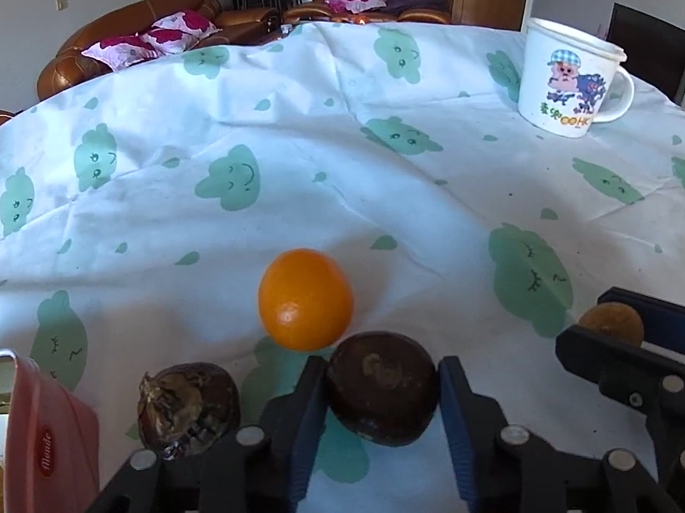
**Question:** What is the direct line distance between the orange fruit @ <304, 294> and the dark brown fruit @ <381, 377>?
**Answer:** 4.0 cm

**Question:** Give your best guess for how wide the dark brown fruit @ <381, 377> is.
**Answer:** 3.5 cm

**Question:** The dark brown fruit @ <381, 377> is how far from the camera?
**Answer:** 10.6 cm

**Question:** Let's figure out how wide the orange fruit @ <304, 294> is.
**Answer:** 3.5 cm

**Question:** How far into the scene is the white cartoon mug @ <576, 84>, counting from the camera?
**Answer:** 24.6 cm

**Question:** How far does the camera sit from the orange fruit @ <304, 294>?
**Answer:** 12.4 cm

